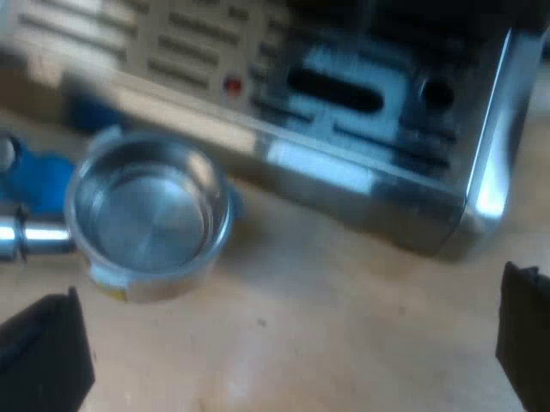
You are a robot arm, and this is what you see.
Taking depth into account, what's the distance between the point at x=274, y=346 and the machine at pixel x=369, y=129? Just about 13.8 centimetres.
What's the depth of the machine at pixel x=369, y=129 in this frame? Looks like 29.0 centimetres.
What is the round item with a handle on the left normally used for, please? Holding ground coffee for brewing espresso.
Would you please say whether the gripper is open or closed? The gripper is open, with its dark fingers far apart.
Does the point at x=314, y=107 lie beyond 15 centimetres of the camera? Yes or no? Yes
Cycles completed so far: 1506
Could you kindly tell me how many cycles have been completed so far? 1506 cycles.
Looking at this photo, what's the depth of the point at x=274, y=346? Approximately 31.1 centimetres.
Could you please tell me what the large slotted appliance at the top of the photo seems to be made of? It seems to be made mostly of shiny metal, such as stainless steel.
